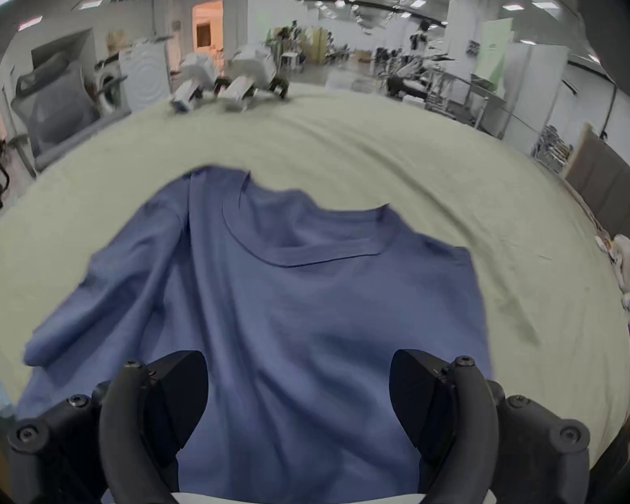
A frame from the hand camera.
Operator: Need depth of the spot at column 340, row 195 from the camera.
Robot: 26.6 cm
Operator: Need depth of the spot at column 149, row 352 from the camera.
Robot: 12.8 cm
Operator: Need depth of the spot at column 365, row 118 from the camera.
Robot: 50.9 cm
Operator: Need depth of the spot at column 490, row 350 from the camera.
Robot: 15.5 cm
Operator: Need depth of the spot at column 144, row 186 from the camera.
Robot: 24.8 cm
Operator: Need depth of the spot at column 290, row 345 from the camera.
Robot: 14.5 cm
